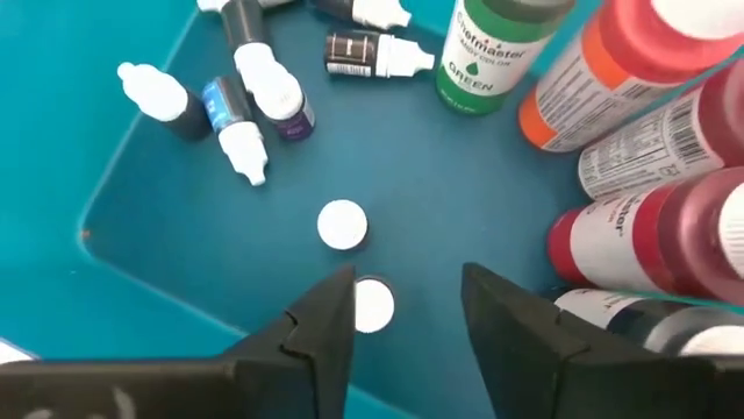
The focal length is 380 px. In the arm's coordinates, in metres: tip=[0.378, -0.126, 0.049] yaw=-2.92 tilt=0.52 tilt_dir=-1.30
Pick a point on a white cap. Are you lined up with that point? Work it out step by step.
White cap: at (342, 219)
Going straight down, the gripper lands at: (399, 276)
Offset right in the image ≈ -0.021 m
Offset up in the image ≈ 0.019 m
Image right, in the arm's axes = (cos(yaw), sin(yaw)) = (cos(-2.92), sin(-2.92)) = (-0.976, -0.220)
Image up, in the arm's axes = (-sin(yaw), cos(yaw)) = (0.220, -0.976)
Move = offset right × image right + offset up × image up = -0.021 × (-0.976, -0.220) + 0.019 × (0.220, -0.976) = (0.025, -0.014) m
Goal = tip + move = (0.378, -0.126) + (0.025, -0.014) = (0.403, -0.140) m
Length of the move = √(0.025² + (-0.014)²) = 0.029 m
Lined up (within 0.02 m)? 0.029 ≥ 0.02, so no
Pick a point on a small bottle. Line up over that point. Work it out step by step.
Small bottle: at (166, 100)
Going straight down, the gripper lands at: (399, 276)
Offset right in the image ≈ -0.091 m
Offset up in the image ≈ 0.066 m
Image right, in the arm's axes = (cos(yaw), sin(yaw)) = (cos(-2.92), sin(-2.92)) = (-0.976, -0.220)
Image up, in the arm's axes = (-sin(yaw), cos(yaw)) = (0.220, -0.976)
Move = offset right × image right + offset up × image up = -0.091 × (-0.976, -0.220) + 0.066 × (0.220, -0.976) = (0.103, -0.044) m
Goal = tip + move = (0.378, -0.126) + (0.103, -0.044) = (0.481, -0.170) m
Length of the move = √(0.103² + (-0.044)²) = 0.112 m
Lined up before moving (within 0.02 m)? 0.112 ≥ 0.02, so no
